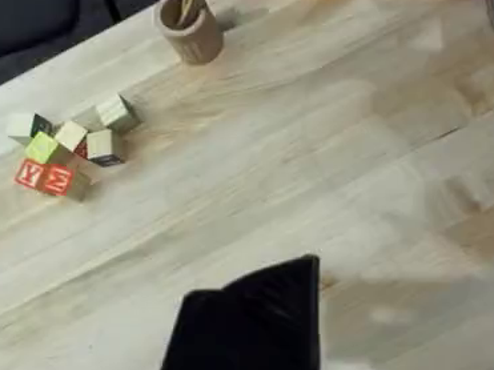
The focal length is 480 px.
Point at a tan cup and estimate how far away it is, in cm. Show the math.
Location: (195, 29)
Endpoints: (166, 38), (213, 17)
Size in pixels = √((213 − 166)² + (38 − 17)²) = 51 px
Physical size ≈ 5.6 cm
Distance = focal length × physical size ÷ size in pixels = 480 × 5.6 ÷ 51 = 52.7 cm
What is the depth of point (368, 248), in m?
0.505
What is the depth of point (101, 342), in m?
0.522
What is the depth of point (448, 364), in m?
0.475
